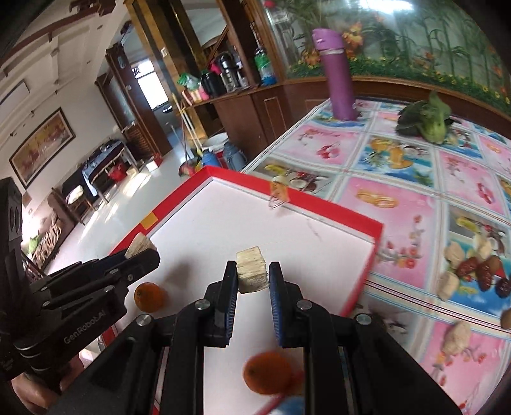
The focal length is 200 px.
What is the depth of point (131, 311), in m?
0.177
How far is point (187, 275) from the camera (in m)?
0.193
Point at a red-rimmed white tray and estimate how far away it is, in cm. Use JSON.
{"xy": [335, 214], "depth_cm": 18.0}
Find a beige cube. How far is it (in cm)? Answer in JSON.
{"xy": [251, 270], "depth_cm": 10.9}
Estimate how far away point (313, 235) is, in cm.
19.1
